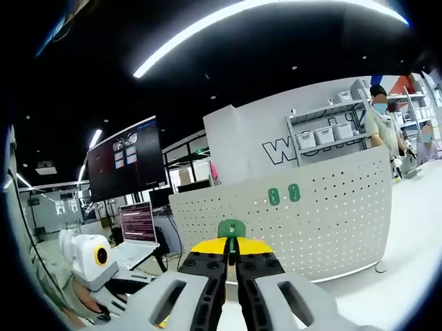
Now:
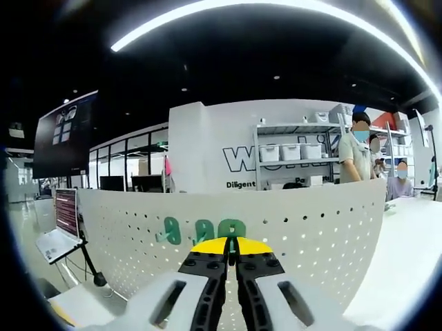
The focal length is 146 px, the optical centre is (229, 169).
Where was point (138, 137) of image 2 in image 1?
[176, 149]
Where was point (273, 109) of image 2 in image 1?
[300, 98]
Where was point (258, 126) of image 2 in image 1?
[290, 117]
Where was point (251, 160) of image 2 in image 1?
[290, 150]
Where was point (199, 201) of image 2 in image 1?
[289, 173]
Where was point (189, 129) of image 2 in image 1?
[227, 132]
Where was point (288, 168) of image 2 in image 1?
[325, 151]
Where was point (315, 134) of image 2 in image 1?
[343, 114]
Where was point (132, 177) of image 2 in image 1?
[177, 187]
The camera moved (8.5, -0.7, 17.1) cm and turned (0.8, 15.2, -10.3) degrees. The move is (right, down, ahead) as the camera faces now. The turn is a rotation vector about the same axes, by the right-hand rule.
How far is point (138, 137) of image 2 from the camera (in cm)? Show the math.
In image 1: (176, 149)
Lens distortion: too large to triangulate
Estimated depth: about 371.8 cm
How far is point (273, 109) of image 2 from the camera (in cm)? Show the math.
In image 1: (300, 98)
Lens distortion: too large to triangulate
Estimated depth: about 262.1 cm
